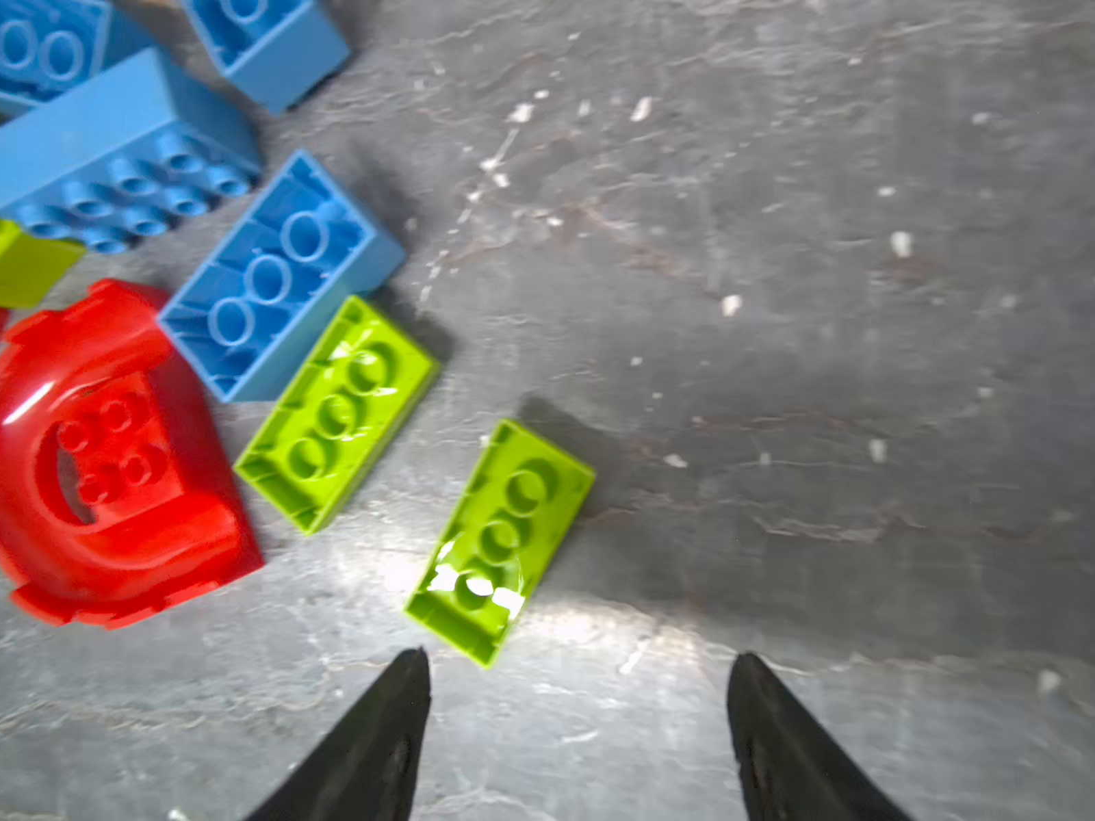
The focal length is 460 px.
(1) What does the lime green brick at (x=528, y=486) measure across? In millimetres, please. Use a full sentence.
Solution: A grasp on the lime green brick at (x=528, y=486) requires a jaw opening of about 31 mm.
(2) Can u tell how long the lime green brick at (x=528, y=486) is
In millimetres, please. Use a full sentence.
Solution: Lengthwise, the lime green brick at (x=528, y=486) comes in at around 64 mm.
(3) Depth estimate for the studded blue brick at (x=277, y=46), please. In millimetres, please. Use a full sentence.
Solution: Measured from the camera, the studded blue brick at (x=277, y=46) is 130 mm away.
